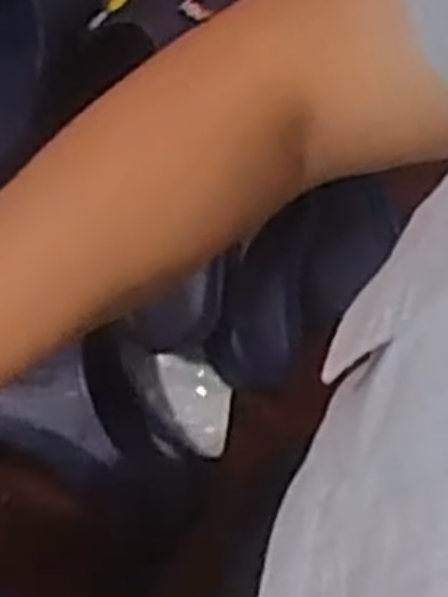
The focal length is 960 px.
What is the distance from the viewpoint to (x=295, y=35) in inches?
14.08

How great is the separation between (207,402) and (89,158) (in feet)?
1.677

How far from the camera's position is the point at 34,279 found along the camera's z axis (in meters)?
0.378

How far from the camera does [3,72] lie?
0.665m

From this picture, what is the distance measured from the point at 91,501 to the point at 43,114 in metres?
0.332

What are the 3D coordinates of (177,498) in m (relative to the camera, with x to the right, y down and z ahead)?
(-0.040, 0.170, 0.830)

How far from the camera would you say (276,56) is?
0.360 m

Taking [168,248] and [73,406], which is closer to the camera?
[168,248]

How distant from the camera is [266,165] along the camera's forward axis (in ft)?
1.215

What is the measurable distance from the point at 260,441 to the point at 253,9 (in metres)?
0.515

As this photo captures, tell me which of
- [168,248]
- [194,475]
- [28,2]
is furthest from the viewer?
[194,475]

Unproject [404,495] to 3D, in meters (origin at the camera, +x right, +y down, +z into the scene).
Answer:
(0.043, 0.047, 0.232)

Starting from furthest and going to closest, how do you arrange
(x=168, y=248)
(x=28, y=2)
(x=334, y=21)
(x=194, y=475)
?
(x=194, y=475)
(x=28, y=2)
(x=168, y=248)
(x=334, y=21)

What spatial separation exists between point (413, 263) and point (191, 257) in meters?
0.145

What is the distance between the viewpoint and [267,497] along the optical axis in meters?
0.838

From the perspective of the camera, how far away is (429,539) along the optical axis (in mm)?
219

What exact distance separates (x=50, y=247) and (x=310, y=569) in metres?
0.160

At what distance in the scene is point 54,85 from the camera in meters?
0.671

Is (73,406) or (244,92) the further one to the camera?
(73,406)

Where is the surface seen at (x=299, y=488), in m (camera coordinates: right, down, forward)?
(0.027, 0.067, 0.344)

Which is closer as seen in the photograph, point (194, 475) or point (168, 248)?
point (168, 248)

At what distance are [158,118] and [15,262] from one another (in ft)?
0.261

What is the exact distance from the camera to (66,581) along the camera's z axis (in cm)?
81.7
